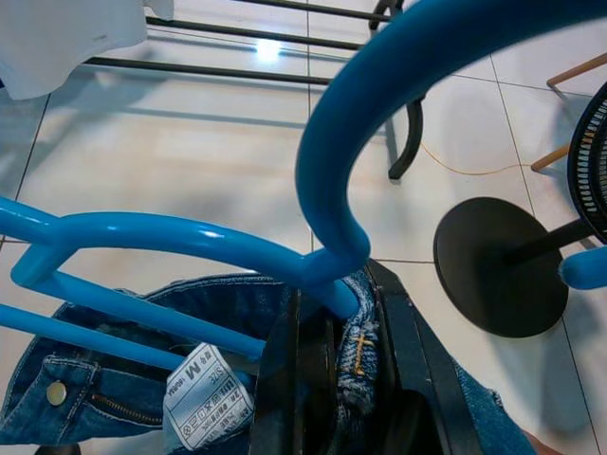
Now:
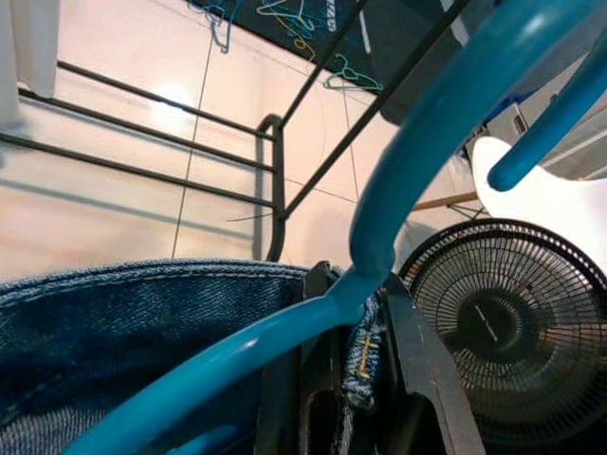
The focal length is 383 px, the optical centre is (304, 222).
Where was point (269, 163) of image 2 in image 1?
hidden
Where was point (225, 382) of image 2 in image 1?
on the gripper
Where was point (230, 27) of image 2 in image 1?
out of view
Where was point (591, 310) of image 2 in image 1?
out of view
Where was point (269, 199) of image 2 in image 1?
hidden
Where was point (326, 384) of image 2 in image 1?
on the gripper
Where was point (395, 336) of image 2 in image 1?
on the gripper
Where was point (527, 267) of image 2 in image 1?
out of view
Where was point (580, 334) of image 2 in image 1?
out of view
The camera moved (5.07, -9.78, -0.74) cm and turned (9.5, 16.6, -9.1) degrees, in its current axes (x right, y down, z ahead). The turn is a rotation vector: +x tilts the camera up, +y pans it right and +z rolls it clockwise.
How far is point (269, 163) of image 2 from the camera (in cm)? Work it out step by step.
Same point in image 1: hidden, so can't triangulate
Estimated depth ≈ 106.2 cm
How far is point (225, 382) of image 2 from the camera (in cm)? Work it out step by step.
Same point in image 1: it moves with the camera, so can't triangulate
Estimated depth ≈ 6.3 cm
